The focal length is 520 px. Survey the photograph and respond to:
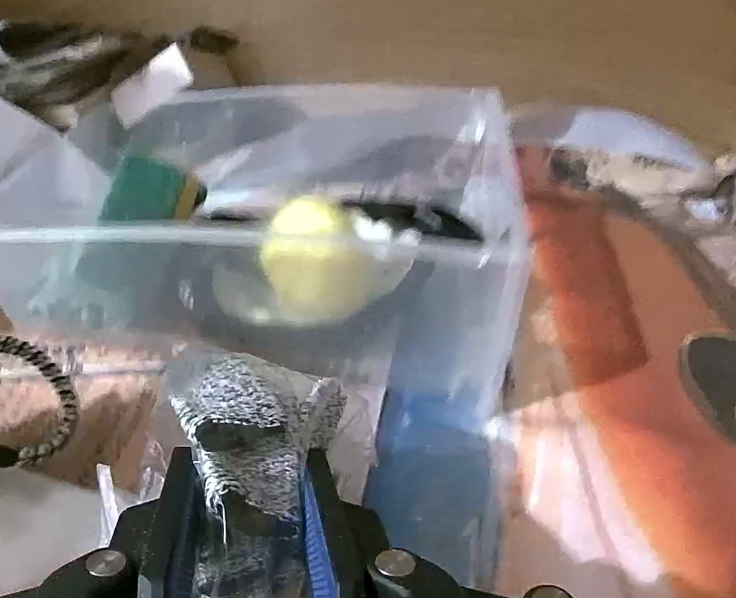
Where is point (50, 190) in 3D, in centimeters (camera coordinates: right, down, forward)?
(-18.5, -6.9, 26.2)

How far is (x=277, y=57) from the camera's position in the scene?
0.378 meters

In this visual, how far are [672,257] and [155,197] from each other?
0.952 feet

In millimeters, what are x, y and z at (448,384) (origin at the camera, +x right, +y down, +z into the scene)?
(31, 32, 195)

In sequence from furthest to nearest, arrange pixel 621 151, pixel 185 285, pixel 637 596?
1. pixel 621 151
2. pixel 185 285
3. pixel 637 596

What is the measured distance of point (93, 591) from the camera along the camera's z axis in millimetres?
57

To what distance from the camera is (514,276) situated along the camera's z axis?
154 mm

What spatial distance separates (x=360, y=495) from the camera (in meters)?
0.165

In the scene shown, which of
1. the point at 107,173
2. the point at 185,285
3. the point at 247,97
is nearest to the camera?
the point at 185,285

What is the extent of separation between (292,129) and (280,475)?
0.810 feet

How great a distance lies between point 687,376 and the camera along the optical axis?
20.7cm

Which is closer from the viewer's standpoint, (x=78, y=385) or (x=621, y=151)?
(x=78, y=385)

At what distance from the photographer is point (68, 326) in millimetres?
223

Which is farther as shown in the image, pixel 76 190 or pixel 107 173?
pixel 107 173

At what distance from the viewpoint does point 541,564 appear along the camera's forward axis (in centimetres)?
14.1

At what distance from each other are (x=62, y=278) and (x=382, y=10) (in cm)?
29.2

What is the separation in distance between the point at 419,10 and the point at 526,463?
0.312 meters

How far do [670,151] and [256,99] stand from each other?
1.015 feet

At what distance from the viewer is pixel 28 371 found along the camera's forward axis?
213 millimetres

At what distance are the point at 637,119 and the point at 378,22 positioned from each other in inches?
8.15

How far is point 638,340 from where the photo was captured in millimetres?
227

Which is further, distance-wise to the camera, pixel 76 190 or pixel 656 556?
pixel 76 190

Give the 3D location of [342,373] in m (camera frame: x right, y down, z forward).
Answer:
(-0.010, 0.030, 0.205)
